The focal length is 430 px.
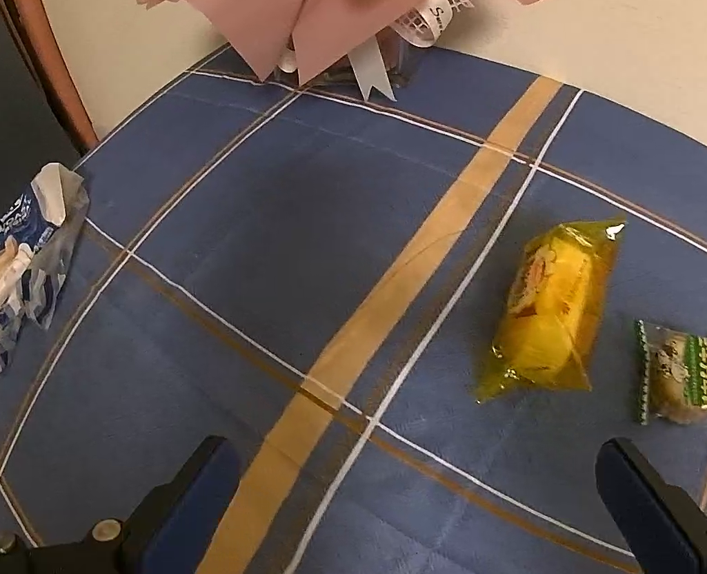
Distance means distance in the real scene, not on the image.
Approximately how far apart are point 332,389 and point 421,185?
157mm

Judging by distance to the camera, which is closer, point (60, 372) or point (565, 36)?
point (60, 372)

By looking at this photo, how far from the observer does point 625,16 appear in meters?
0.269

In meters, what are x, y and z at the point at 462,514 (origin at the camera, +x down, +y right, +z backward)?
(0.109, 0.050, -0.176)

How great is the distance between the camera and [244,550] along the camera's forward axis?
18.0cm

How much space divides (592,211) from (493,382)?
0.155m

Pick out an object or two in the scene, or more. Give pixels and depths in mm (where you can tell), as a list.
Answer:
- tabletop (293, 232): 285 mm
- torn blue-and-white wrapper (14, 273)
- green-wrapped biscuit (690, 373): 173 mm
- yellow snack packet (552, 308): 183 mm

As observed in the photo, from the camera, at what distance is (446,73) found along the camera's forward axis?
381 mm

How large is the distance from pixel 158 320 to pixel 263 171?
14.2 cm

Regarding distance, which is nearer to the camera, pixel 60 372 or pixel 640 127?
pixel 60 372

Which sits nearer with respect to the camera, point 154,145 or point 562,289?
point 562,289

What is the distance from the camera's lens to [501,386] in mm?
202

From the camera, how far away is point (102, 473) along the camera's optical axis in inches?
8.30

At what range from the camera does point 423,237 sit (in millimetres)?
268

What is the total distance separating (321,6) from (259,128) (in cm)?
13.3

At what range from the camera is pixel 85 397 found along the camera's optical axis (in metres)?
0.240

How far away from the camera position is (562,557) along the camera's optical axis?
0.155 m

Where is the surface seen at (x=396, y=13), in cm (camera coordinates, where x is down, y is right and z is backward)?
(-16.9, 2.0, -22.0)
